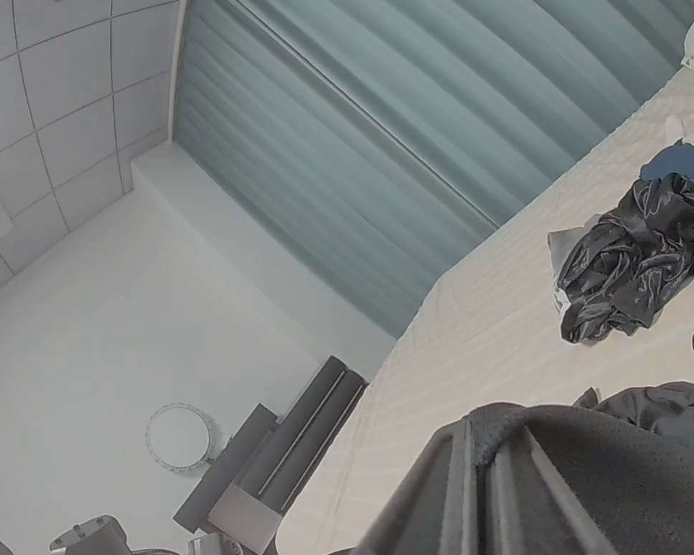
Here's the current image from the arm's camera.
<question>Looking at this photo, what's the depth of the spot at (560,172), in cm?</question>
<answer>150.2</answer>
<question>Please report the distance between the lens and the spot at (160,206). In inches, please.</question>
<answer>127.9</answer>
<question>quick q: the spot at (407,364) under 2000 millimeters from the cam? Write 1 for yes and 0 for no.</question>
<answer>1</answer>
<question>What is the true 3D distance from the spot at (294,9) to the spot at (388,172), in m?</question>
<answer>1.068</answer>
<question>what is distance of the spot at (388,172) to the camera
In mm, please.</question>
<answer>2134</answer>
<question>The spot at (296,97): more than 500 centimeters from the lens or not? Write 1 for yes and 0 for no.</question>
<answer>0</answer>
